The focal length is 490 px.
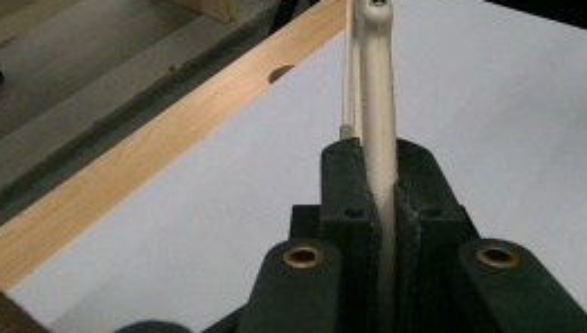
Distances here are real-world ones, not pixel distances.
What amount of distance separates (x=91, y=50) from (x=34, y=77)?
8.34 inches

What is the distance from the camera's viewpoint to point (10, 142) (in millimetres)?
1524

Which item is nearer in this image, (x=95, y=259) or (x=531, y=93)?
(x=95, y=259)

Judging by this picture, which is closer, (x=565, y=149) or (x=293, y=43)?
(x=565, y=149)

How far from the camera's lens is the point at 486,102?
49.8 cm

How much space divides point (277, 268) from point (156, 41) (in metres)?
1.87

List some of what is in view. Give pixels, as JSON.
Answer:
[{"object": "hanger", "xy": [374, 50]}]

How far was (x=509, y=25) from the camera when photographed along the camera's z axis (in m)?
0.58

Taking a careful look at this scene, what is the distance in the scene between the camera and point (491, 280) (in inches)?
2.52

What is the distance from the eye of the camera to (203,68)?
165.3 centimetres

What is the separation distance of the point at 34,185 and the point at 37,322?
1164 millimetres

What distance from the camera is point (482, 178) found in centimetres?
43.3

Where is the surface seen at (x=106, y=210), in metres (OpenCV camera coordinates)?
(-0.185, 0.043, 0.500)

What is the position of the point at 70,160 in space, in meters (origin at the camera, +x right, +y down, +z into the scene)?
(-0.635, -0.018, 1.435)

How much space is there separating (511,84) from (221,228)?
1.114ft

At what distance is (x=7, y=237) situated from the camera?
49.3cm

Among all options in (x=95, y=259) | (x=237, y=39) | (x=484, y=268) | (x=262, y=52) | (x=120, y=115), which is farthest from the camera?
(x=237, y=39)

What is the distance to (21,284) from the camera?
1.415 ft
